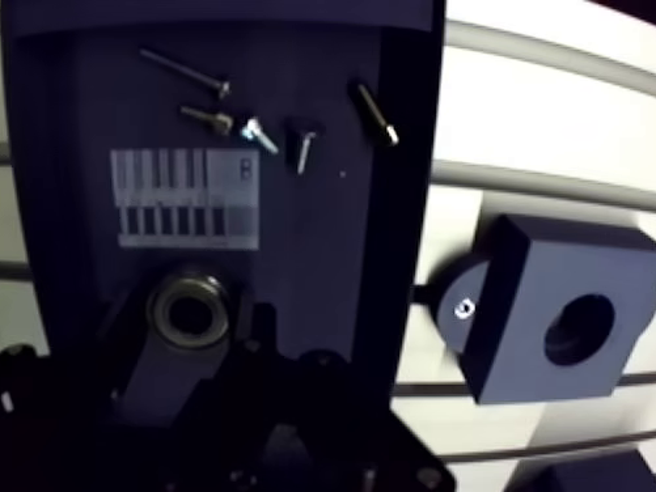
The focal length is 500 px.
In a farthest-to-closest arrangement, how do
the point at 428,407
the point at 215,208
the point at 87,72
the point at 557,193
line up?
1. the point at 428,407
2. the point at 557,193
3. the point at 215,208
4. the point at 87,72

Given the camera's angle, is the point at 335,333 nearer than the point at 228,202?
No

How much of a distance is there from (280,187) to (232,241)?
0.026 metres

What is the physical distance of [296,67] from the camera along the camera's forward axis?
14.9 centimetres

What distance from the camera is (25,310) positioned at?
183 mm

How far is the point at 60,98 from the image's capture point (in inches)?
5.56

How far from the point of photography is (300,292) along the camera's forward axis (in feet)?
0.602

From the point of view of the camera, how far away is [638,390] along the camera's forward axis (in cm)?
24.1

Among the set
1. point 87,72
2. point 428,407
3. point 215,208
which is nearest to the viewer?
point 87,72

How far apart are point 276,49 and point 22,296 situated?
0.142 meters

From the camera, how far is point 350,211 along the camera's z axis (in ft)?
0.565

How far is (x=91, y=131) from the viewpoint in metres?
0.150

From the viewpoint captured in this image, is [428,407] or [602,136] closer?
[602,136]

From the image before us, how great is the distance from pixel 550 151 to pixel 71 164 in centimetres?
17.3

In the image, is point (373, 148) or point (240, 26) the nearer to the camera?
point (240, 26)

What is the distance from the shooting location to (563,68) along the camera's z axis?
165mm

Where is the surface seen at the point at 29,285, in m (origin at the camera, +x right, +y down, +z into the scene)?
(-0.121, 0.016, 0.178)

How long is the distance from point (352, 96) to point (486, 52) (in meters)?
0.052

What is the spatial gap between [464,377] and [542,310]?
0.192 feet

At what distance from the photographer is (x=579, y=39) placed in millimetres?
158

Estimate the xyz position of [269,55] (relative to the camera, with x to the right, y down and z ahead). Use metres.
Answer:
(-0.017, -0.059, 0.147)

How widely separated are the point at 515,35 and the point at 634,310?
0.121 metres

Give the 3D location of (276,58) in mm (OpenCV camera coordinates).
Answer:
(-15, -58, 147)
